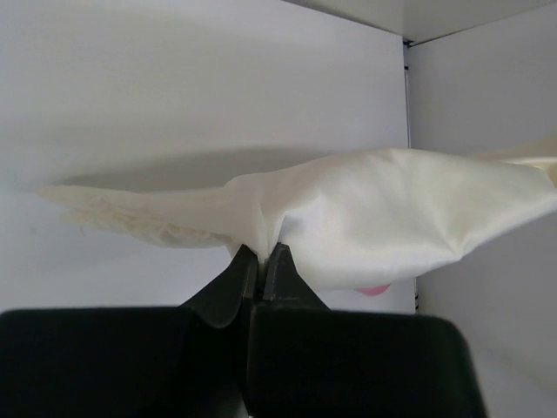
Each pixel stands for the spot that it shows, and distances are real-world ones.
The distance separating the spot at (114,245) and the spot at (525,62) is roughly 84 cm.
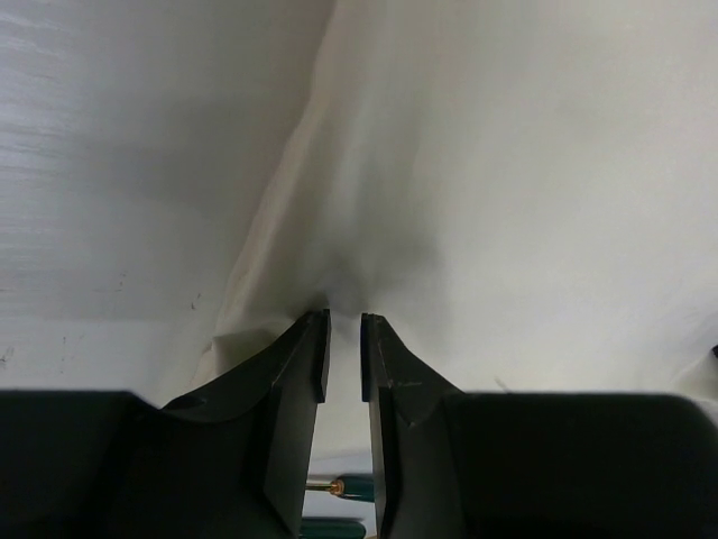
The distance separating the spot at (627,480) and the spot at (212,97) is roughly 9 cm.
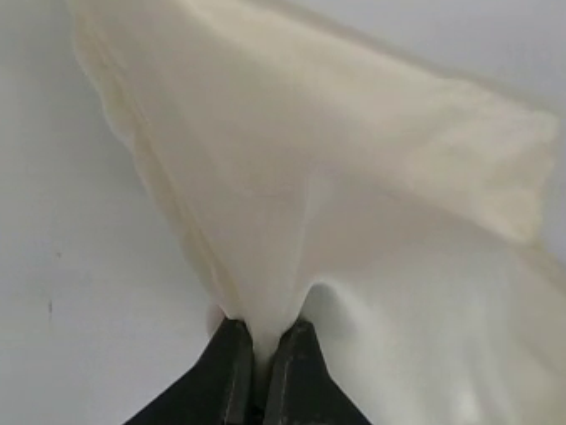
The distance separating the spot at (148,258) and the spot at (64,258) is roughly 5 cm.
